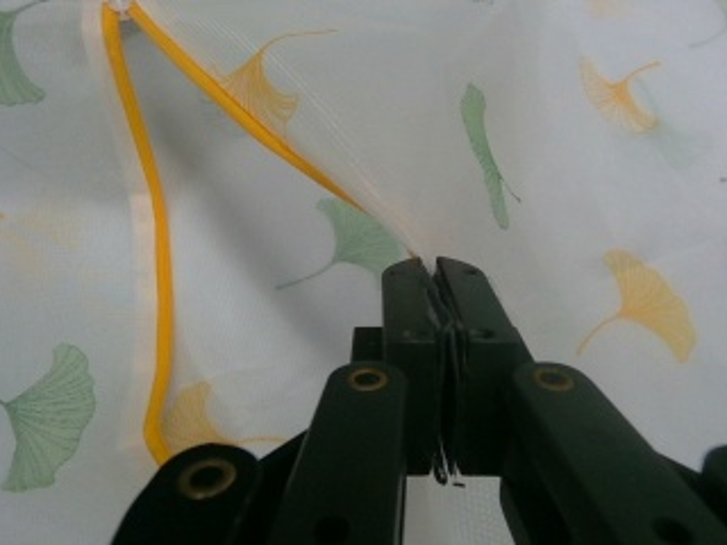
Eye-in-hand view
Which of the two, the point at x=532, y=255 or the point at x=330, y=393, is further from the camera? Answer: the point at x=532, y=255
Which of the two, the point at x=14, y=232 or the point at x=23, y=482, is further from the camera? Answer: the point at x=14, y=232
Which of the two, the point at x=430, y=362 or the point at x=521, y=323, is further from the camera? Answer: the point at x=521, y=323
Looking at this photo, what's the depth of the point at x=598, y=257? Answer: 8.9 in
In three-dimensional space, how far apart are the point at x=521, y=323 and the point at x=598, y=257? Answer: 2.0 in
